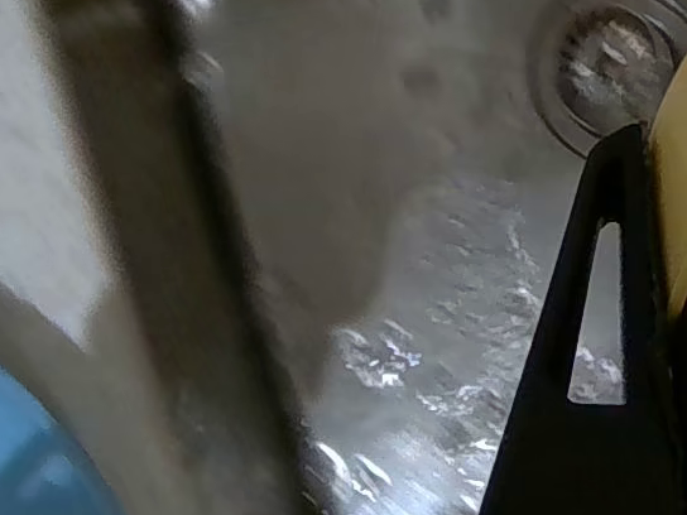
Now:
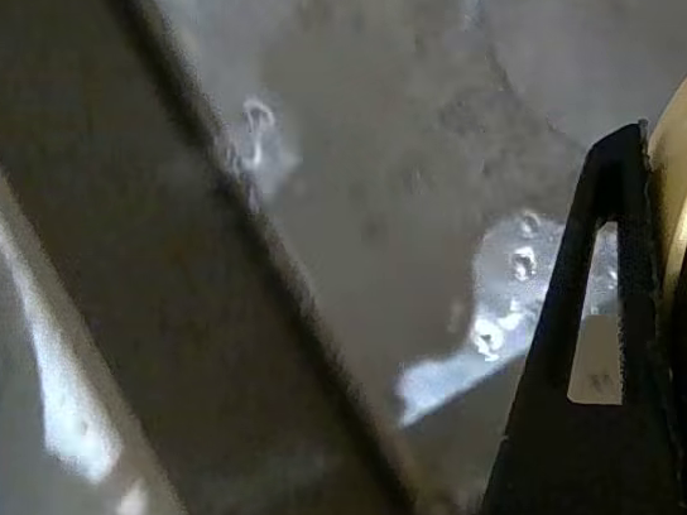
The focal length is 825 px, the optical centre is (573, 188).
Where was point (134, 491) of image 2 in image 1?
out of view
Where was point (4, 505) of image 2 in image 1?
out of view
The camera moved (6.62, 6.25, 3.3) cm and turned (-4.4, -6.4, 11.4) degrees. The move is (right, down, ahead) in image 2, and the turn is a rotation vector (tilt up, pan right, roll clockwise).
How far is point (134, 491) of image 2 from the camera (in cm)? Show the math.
In image 1: out of view, so can't triangulate
Depth ≈ 18.7 cm
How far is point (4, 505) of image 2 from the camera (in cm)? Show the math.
In image 1: out of view, so can't triangulate
Depth ≈ 18.2 cm
